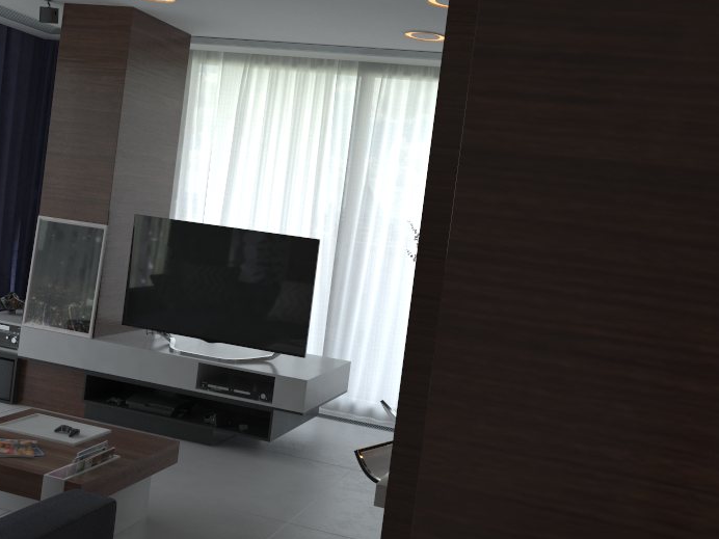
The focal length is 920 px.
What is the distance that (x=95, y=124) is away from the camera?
5575 mm

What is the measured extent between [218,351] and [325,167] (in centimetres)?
176

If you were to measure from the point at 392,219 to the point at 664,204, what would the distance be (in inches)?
232

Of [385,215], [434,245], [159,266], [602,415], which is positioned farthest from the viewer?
[385,215]

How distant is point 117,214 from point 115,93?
0.75 m

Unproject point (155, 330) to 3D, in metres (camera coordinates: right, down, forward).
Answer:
(-1.27, 0.38, 5.66)

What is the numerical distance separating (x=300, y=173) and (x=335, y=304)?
1.02m

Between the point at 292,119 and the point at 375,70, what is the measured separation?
719 mm

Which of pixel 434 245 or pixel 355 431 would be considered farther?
pixel 355 431

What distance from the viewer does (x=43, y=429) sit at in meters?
4.06

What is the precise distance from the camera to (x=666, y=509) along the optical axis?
0.69 meters

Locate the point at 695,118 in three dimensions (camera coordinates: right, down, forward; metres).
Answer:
(0.24, -0.11, 0.67)

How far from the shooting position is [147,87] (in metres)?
5.78

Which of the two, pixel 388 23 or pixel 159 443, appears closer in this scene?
pixel 159 443

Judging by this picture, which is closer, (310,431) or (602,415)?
(602,415)

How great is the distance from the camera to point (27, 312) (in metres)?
5.69

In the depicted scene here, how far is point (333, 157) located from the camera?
22.1 ft

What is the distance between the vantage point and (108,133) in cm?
555

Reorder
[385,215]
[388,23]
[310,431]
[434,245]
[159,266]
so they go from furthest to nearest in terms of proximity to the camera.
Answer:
[385,215] → [310,431] → [159,266] → [388,23] → [434,245]

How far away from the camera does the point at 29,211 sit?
24.0 ft

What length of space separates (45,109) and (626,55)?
7242mm

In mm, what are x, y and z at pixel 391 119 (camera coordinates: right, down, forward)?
(227, -1077, 6573)

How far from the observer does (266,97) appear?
6831 millimetres
